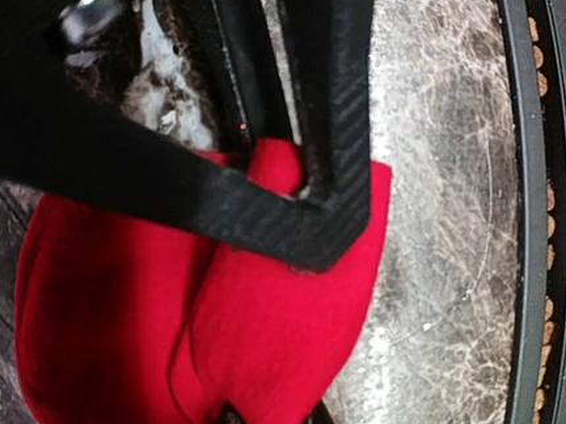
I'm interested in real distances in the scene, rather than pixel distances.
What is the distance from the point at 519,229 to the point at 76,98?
11.2 cm

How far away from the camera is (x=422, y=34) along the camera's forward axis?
10.8 cm

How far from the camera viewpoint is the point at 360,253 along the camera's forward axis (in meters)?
0.085

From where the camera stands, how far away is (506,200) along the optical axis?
0.111 meters

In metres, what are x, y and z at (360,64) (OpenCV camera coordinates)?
(0.011, -0.021, 0.062)

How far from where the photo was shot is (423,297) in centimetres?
10.9

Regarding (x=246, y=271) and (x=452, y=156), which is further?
(x=452, y=156)

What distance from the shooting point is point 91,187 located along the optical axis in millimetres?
45

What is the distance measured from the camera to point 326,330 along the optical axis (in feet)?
0.275

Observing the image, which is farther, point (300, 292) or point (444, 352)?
point (444, 352)

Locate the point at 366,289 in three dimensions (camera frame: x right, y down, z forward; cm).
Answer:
(1.6, 1.5, 8.6)

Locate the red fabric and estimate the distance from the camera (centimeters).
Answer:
(262, 347), 8.5 centimeters

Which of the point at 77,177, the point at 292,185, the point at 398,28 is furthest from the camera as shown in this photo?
the point at 398,28

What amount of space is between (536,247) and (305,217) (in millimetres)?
79

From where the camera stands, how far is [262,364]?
0.085 meters

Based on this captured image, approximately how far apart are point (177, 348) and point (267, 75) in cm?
6.3

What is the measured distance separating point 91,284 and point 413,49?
0.098m

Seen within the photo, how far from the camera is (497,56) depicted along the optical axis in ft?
0.361
